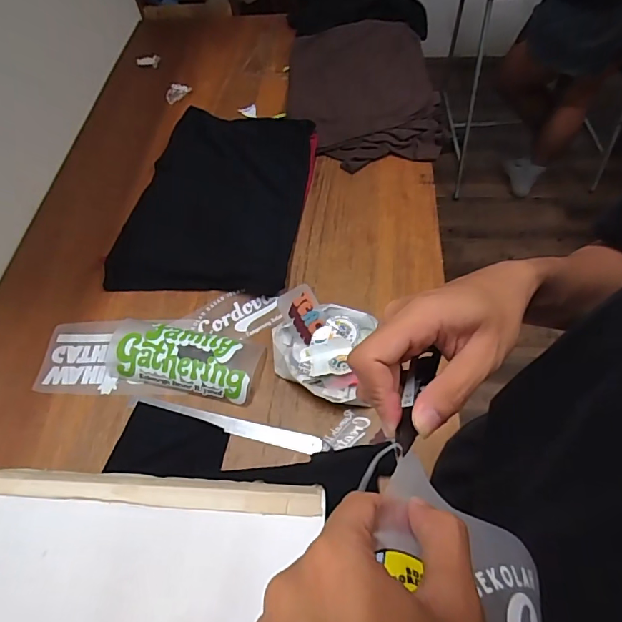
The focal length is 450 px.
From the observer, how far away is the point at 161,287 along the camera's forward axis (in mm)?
884

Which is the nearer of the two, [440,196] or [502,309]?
[502,309]

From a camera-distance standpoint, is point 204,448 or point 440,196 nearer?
point 204,448

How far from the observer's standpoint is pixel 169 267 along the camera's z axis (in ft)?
2.872

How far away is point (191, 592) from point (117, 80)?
51.99 inches

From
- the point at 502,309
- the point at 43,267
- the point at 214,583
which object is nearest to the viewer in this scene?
the point at 502,309

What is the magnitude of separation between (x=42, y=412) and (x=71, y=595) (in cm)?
38.3

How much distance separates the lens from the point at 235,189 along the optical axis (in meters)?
1.021

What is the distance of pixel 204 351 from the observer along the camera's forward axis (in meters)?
0.763

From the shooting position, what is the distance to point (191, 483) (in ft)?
1.752

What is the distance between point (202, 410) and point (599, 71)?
1.737m

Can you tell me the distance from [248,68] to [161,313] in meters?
0.844

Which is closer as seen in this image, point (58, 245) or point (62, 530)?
point (62, 530)

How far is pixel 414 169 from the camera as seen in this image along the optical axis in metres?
1.033

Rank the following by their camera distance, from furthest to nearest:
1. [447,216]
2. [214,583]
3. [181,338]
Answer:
[447,216] > [181,338] > [214,583]

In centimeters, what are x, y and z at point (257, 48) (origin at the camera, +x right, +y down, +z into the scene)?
(-15.5, -76.4, 130.7)

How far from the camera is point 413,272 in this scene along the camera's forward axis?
2.863 ft

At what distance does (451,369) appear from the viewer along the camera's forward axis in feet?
0.795

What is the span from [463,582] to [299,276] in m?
0.739

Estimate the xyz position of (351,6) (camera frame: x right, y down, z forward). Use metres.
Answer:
(0.124, -0.938, 1.382)

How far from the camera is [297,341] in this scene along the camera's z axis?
780 millimetres

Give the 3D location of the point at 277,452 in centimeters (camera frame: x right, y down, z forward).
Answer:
(-5.4, 22.3, 70.7)

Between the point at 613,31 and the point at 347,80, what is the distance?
0.876 metres
